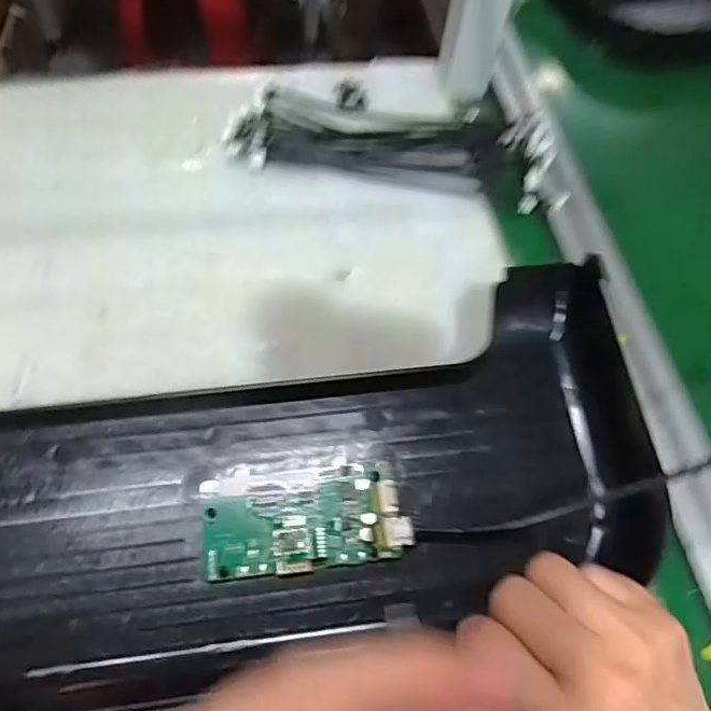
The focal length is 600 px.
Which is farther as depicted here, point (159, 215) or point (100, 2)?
point (100, 2)

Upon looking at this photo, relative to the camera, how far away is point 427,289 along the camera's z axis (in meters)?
0.425

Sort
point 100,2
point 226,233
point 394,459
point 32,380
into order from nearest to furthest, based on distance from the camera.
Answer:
point 394,459
point 32,380
point 226,233
point 100,2

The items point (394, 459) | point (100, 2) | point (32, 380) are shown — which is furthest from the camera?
point (100, 2)

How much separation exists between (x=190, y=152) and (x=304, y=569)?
0.349m

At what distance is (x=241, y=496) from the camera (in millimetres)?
300

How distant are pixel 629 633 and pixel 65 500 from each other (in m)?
0.261

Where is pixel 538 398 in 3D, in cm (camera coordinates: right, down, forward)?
(10.0, 2.3, 33.1)

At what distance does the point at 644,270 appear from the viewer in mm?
762

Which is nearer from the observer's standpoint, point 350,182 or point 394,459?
point 394,459

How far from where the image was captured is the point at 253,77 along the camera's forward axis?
54.1 cm

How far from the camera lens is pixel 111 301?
0.399 m

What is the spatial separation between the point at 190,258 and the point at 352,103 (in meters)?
0.224

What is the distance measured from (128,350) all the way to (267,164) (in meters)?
0.193

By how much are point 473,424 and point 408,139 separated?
28.6 centimetres

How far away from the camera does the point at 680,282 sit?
2.374 ft

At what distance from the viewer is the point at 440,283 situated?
1.403ft

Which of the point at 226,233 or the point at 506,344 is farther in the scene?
the point at 226,233

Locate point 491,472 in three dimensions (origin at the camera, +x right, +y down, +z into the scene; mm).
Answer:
(71, 61, 313)

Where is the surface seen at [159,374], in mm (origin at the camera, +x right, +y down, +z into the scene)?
(-121, 12, 371)

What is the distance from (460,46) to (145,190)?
297 mm

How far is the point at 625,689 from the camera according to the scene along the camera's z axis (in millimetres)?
213

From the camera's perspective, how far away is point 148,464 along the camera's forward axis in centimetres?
30.9
